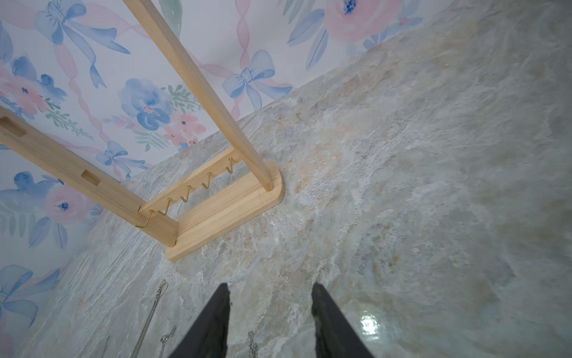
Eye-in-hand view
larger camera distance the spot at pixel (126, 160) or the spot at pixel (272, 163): spot at pixel (126, 160)
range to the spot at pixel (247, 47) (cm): 45.9
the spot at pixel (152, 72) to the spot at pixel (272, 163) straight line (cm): 40.2
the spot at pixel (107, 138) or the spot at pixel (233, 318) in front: spot at pixel (233, 318)
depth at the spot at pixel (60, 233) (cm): 63.6
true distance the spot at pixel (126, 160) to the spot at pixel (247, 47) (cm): 58.1
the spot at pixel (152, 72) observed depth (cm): 50.5
